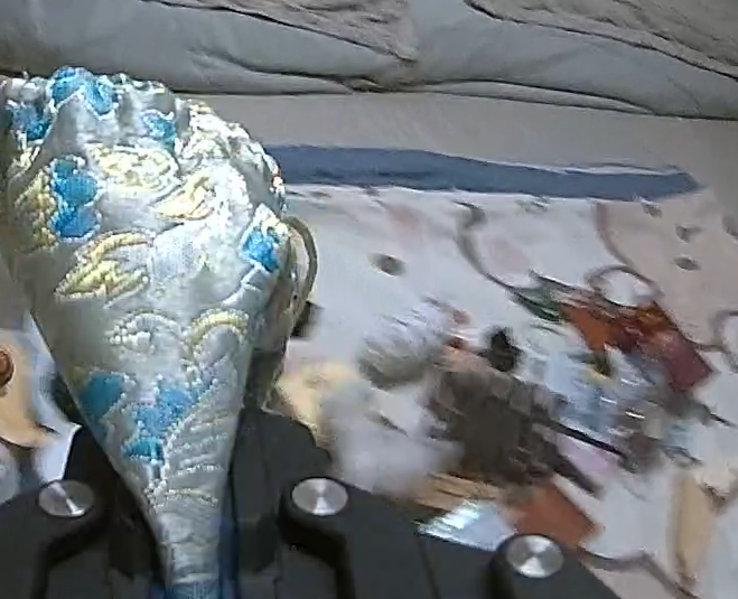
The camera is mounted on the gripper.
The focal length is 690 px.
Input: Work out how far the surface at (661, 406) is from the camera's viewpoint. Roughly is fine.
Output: approx. 49 cm
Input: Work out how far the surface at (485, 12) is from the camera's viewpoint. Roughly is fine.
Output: approx. 93 cm
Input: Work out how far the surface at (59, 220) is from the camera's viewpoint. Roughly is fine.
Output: approx. 9 cm
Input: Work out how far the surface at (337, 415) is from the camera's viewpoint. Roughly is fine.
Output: approx. 40 cm
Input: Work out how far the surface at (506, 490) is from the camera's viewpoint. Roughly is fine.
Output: approx. 43 cm
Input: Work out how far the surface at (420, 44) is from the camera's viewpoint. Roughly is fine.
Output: approx. 89 cm
